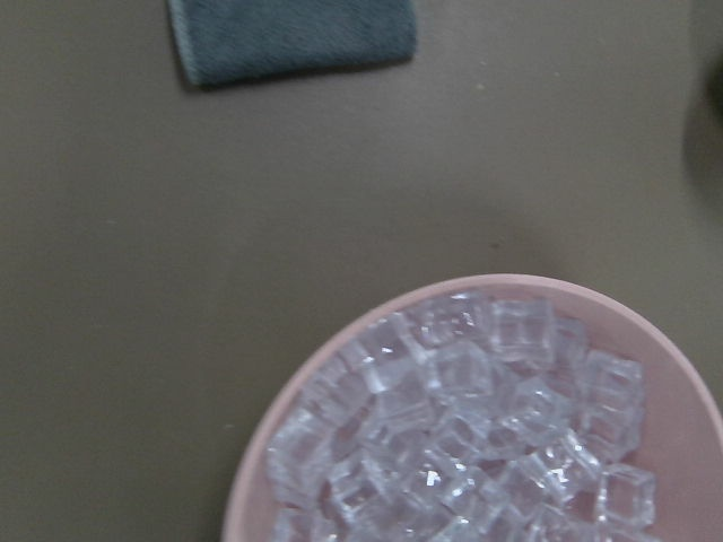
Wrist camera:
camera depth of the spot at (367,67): 28.0 cm
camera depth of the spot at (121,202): 26.2 cm
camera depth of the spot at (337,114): 27.8 cm
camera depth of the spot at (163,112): 26.4 cm
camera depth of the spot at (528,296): 22.9 cm
